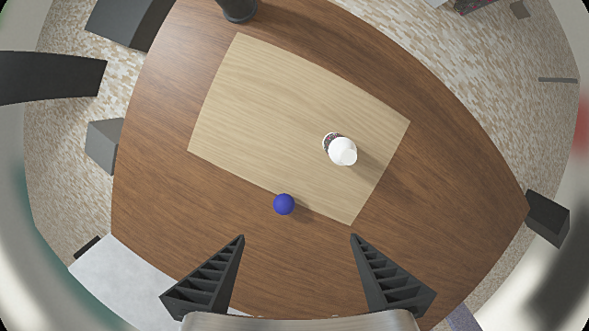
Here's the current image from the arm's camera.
Q: From this vantage point, how far off is pixel (153, 326)? Report lengths in cm. Leave out the unit.
A: 42.0
Q: camera to pixel (108, 216) distance pls
Report lengths in cm. Leave out the unit.
A: 152.7
Q: What is the depth value of pixel (146, 231)? Report lengths in cm. Leave out the unit.
A: 59.1
Q: Now determine: the ball at (283, 204) or the bottle at (340, 149), which is farther from the camera?
A: ball
